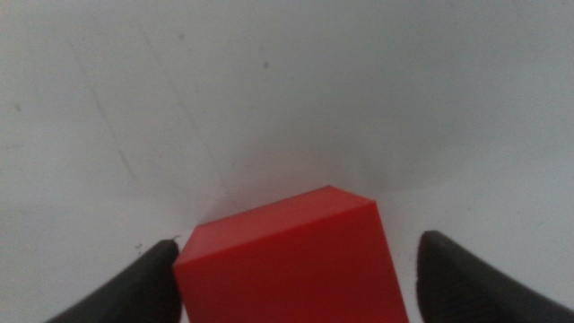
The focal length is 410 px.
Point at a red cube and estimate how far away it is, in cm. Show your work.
Position in the image: (288, 263)
Opposite edges: (180, 254), (389, 254)
Apparent size = 389 - 180 = 209 px
Real size: about 5.4 cm
Depth = focal length * real size / apparent size = 410 * 5.4 / 209 = 10.6 cm
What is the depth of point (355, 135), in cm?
15.3
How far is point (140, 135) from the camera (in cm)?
14.0
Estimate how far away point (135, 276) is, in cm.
9.3
